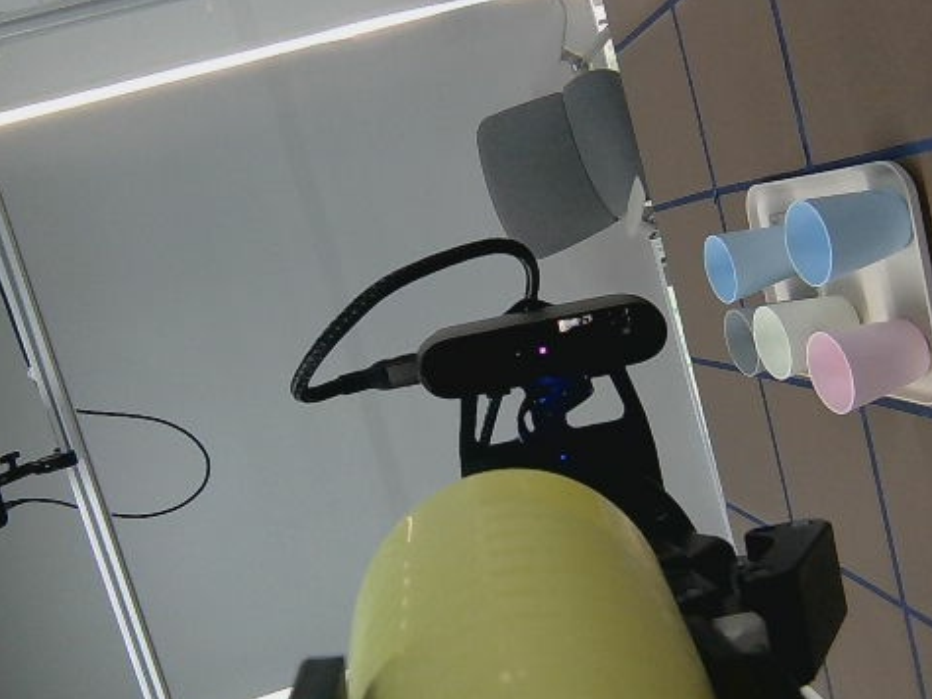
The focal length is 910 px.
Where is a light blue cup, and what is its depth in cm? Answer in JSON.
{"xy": [744, 262], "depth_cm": 96.3}
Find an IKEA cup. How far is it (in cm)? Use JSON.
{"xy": [783, 324], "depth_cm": 90.4}
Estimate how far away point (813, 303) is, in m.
0.91
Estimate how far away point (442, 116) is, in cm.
218.5
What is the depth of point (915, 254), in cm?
78.6
